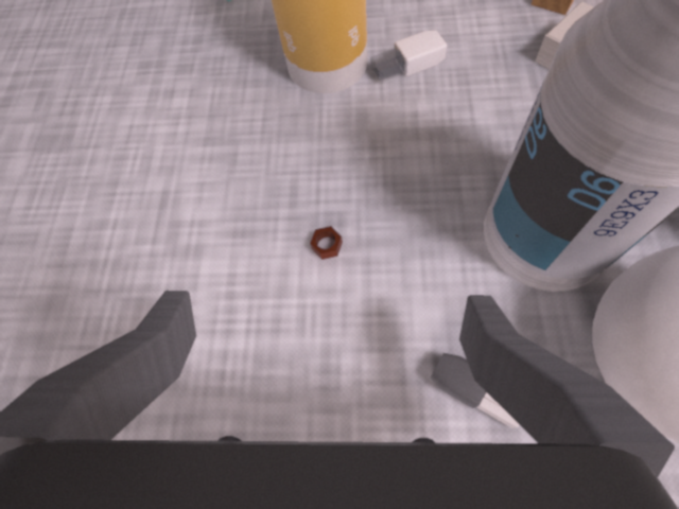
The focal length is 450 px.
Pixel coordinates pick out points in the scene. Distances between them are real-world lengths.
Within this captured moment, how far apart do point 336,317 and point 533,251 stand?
3.27 inches

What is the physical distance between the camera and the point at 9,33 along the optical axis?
29.1cm

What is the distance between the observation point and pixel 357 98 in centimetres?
24.5

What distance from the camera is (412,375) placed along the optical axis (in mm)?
182

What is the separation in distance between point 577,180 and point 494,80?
135 mm

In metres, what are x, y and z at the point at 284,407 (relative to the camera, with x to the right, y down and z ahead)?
(-0.022, 0.062, 0.181)

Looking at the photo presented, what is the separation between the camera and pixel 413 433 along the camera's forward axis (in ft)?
0.569

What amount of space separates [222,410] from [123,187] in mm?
127

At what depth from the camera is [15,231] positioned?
227 millimetres

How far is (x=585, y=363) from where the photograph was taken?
0.586ft

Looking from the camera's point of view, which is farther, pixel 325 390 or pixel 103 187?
pixel 103 187

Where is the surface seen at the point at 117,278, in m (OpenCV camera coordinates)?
(-0.104, 0.011, 0.211)

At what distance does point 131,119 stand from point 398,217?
0.160 m

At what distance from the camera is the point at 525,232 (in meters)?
0.165

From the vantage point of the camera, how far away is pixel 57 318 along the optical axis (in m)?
0.205

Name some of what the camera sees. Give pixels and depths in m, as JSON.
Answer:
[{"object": "nut", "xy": [323, 234], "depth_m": 0.208}, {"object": "plug", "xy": [465, 387], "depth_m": 0.167}, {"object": "bottle", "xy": [593, 150], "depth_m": 0.117}]

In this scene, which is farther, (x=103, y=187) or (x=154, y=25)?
(x=154, y=25)

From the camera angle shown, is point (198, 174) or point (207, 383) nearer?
point (207, 383)
